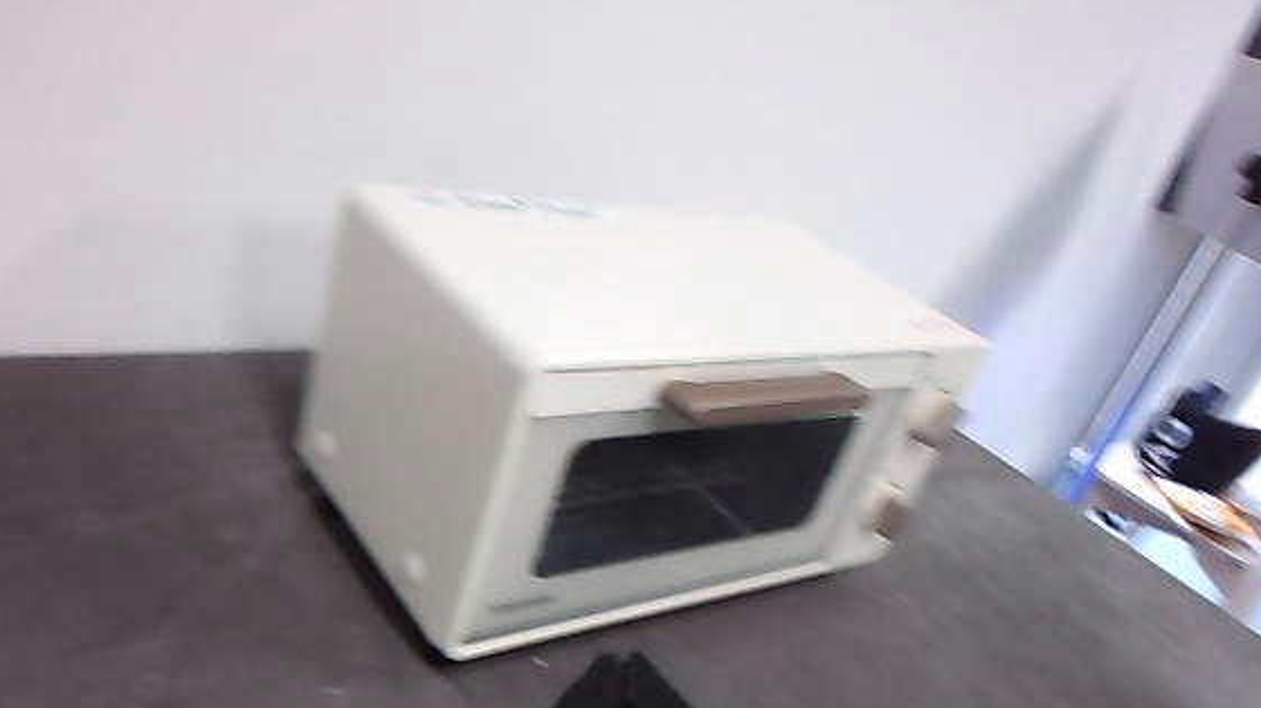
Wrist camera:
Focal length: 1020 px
Ignore everything else; how wide is the oven located at column 650, row 414? Report lengths in millimetres. A rough figure will do. -> Around 267 mm, I'd say.
What's the overall length of the oven located at column 650, row 414? Report lengths in millimetres. A rough figure will do. -> Roughly 415 mm at its longest.
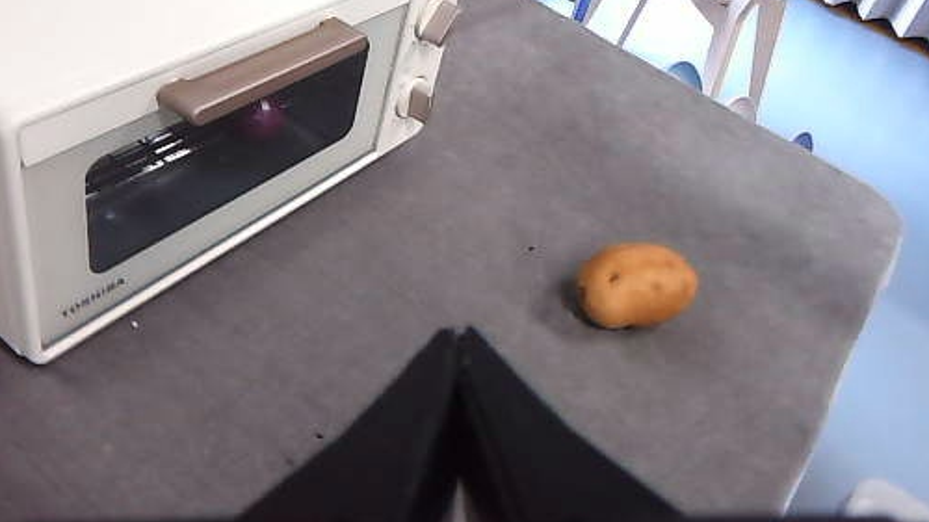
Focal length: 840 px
Ignore everything else; how wide is the brown potato located at column 636, row 283? Report lengths in millimetres. A rough figure will do. -> Around 61 mm, I'd say.
What's the overall length of the brown potato located at column 636, row 283? Report lengths in millimetres. A rough figure will do. -> Roughly 90 mm at its longest.
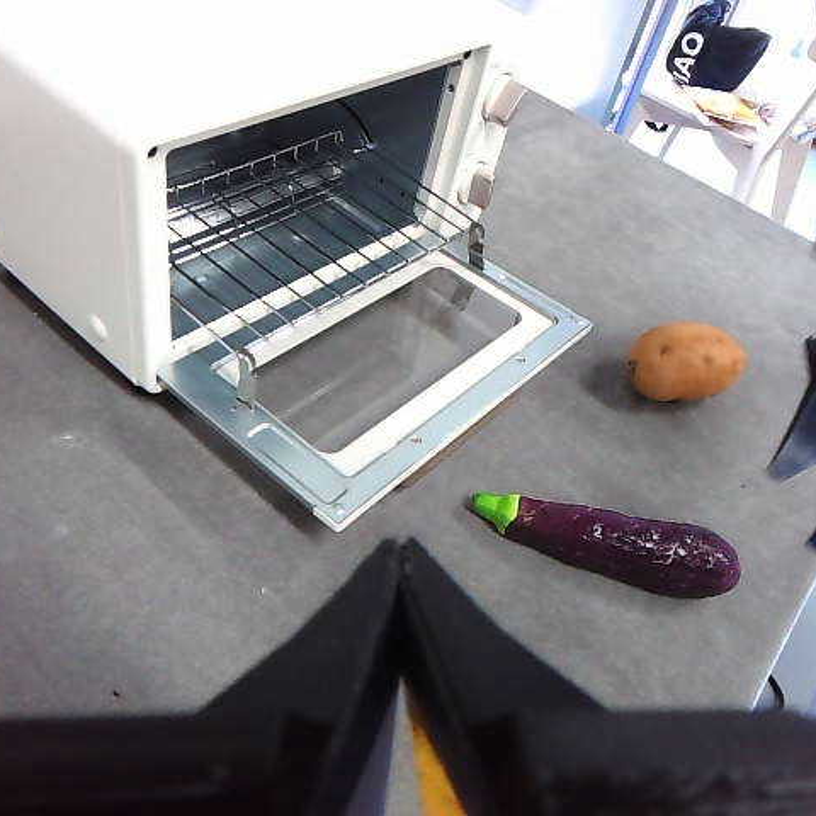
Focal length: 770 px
Ignore everything else; how wide is the eggplant located at column 607, row 544? Report lengths in millimetres. A rough figure will do. -> Around 39 mm, I'd say.
What's the overall length of the eggplant located at column 607, row 544? Report lengths in millimetres. A rough figure will do. -> Roughly 153 mm at its longest.
